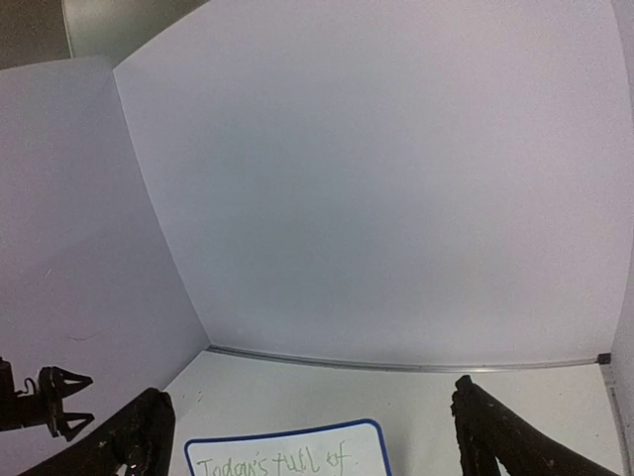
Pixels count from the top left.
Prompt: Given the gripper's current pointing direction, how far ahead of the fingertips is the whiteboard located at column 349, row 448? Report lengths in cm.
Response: Projected onto the approach axis, the distance from the fingertips to the whiteboard located at column 349, row 448 comes to 16.8 cm.

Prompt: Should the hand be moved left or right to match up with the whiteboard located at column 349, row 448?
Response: With respect to the fingers, the whiteboard located at column 349, row 448 is located on the right.

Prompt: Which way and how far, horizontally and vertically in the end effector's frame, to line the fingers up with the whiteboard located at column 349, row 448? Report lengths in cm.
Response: Aligning the claw with the whiteboard located at column 349, row 448 in gripper coordinates takes 5.0 cm to the right and 34.3 cm down.

